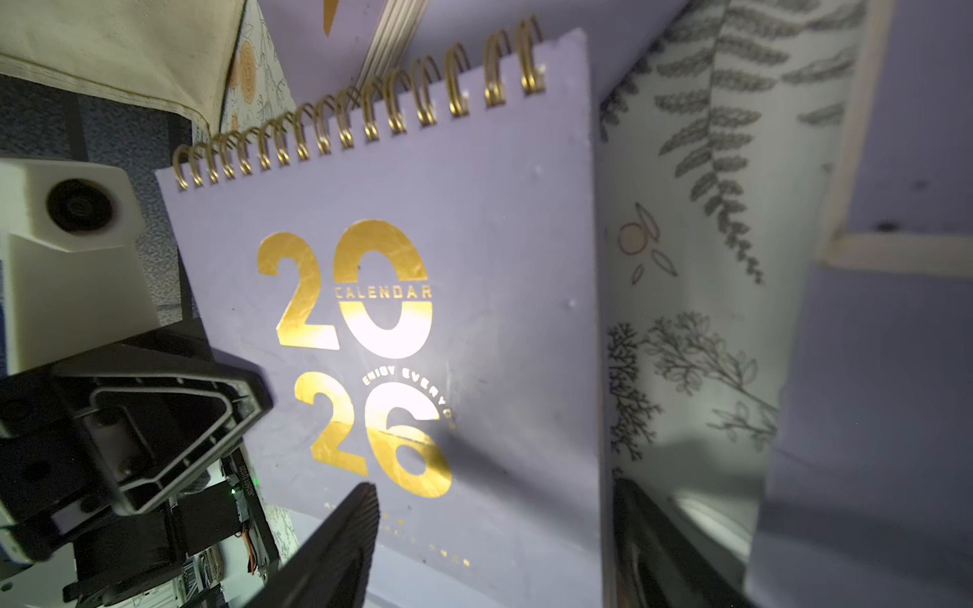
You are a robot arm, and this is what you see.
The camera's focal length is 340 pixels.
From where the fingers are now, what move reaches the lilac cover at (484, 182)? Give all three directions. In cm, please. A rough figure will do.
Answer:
0 centimetres to the left / 8 centimetres up / 1 centimetre forward
